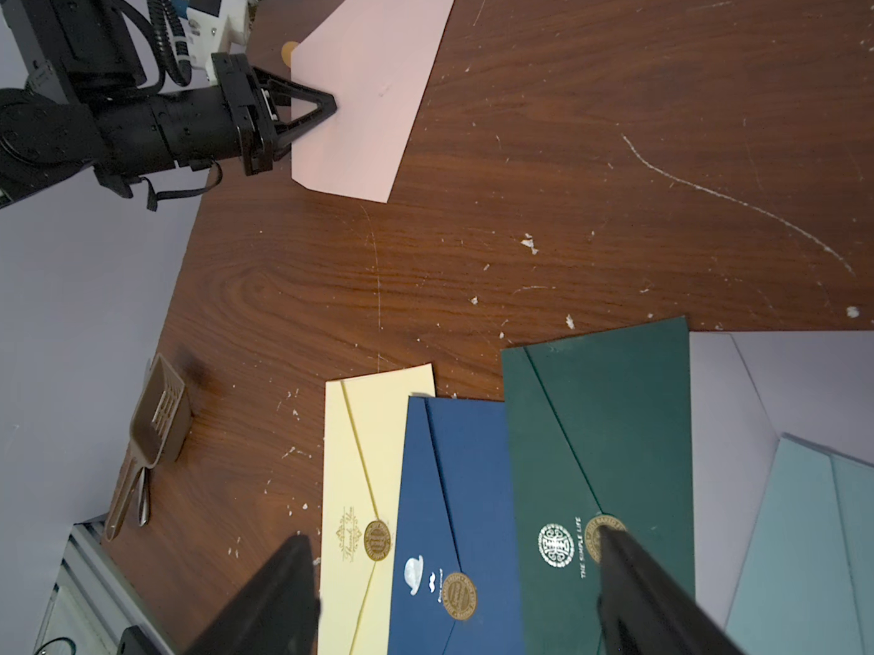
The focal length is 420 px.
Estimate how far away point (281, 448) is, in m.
0.39
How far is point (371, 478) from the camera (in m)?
0.33
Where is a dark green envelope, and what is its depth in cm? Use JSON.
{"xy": [595, 390], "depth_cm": 25.8}
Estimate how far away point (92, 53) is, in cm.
31.0
